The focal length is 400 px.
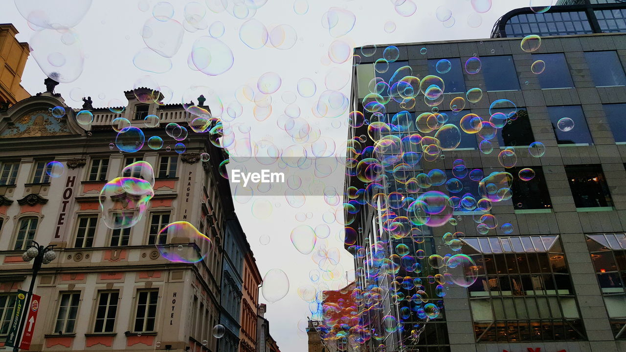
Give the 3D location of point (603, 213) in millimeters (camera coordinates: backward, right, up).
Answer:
(-23453, 17209, -2243)

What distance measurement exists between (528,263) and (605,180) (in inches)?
297

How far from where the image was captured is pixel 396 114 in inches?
1016

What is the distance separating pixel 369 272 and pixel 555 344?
64.2 feet

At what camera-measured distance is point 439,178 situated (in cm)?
2408

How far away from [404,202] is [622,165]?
13.4m

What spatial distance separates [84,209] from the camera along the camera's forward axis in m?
21.9

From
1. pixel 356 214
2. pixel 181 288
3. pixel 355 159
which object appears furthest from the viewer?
pixel 356 214

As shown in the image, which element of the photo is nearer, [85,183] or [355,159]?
[85,183]

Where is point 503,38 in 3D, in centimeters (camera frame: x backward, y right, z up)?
(-2808, 1353, 972)

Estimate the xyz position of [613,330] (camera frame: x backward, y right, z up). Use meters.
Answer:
(-20.89, 15.84, -8.16)

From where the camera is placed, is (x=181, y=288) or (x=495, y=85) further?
(x=495, y=85)

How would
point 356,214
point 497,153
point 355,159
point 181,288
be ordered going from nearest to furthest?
point 181,288, point 497,153, point 355,159, point 356,214

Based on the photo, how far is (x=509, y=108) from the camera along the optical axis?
85.4 feet

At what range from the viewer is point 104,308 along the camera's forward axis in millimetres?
19453

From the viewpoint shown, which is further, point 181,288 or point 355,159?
point 355,159

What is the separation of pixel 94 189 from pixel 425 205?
18.1 meters

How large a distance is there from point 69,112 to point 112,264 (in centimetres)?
1059

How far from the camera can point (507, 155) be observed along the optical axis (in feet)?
79.0

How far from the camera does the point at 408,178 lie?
84.0 ft

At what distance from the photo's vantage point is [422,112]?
27.1m

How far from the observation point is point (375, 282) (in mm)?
36125

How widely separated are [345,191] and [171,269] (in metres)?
27.1
